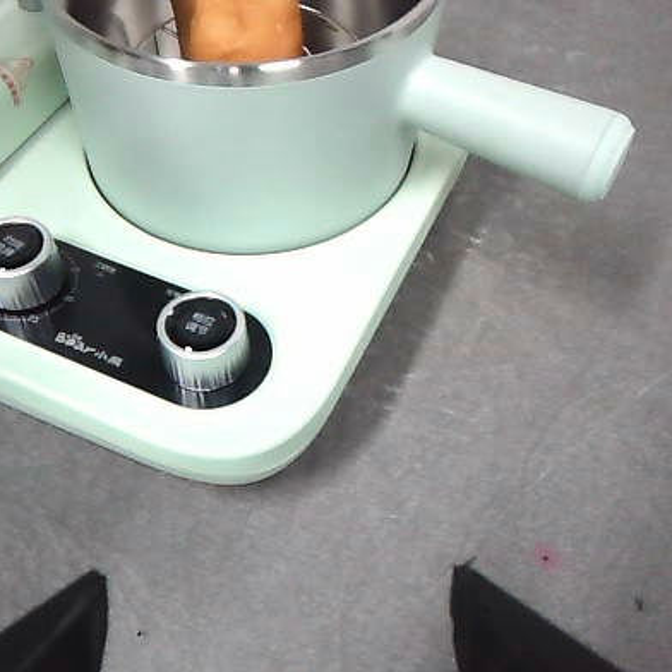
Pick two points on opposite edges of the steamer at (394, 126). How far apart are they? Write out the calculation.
True span ≈ 20.4 cm
Edges: (83, 126), (631, 126)
Apparent span = 631 - 83 = 548 px
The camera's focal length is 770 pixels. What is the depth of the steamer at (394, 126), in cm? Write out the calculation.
Depth = focal length * true span / apparent span = 770 * 20.4 / 548 = 28.7 cm
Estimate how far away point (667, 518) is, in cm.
31.9
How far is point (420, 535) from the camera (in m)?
0.317
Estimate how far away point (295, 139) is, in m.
0.281
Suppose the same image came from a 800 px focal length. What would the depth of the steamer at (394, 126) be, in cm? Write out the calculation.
Depth = focal length * true span / apparent span = 800 * 20.4 / 548 = 29.8 cm
